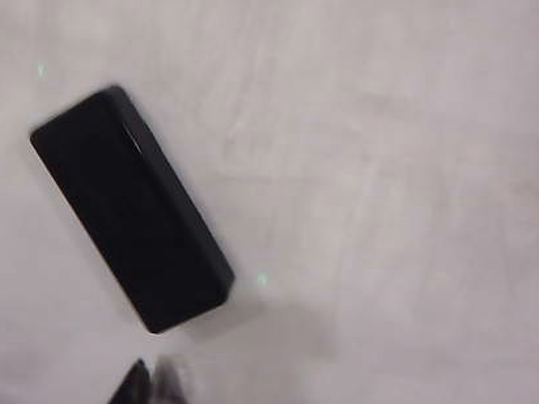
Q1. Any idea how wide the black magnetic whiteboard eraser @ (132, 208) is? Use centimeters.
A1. 5 centimeters

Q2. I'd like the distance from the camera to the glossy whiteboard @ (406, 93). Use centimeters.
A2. 28 centimeters

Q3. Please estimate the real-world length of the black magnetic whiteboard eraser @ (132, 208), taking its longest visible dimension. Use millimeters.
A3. 122 millimeters

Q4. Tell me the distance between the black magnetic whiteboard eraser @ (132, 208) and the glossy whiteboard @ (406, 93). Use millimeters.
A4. 142 millimeters

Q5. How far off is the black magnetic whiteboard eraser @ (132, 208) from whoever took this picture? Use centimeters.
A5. 29 centimeters

